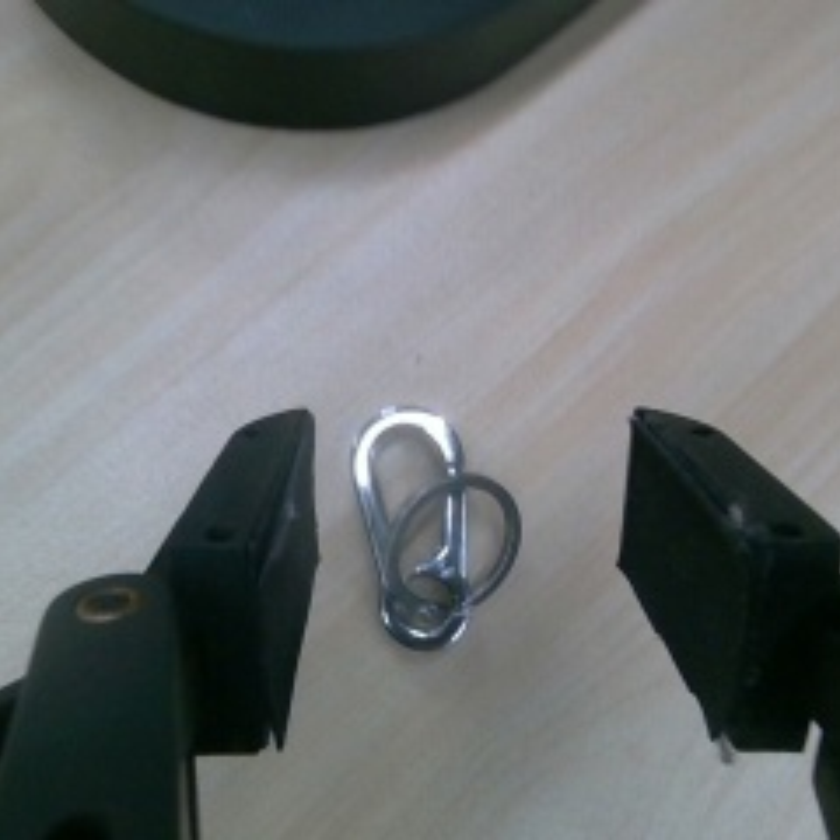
Compared to 2 centimeters, is the silver carabiner clip wider?
yes
Give me the longest visible dimension of the silver carabiner clip. (in cm) Just the number.
4.6
Quick one: depth of the silver carabiner clip, in cm? Just the number.
15.3
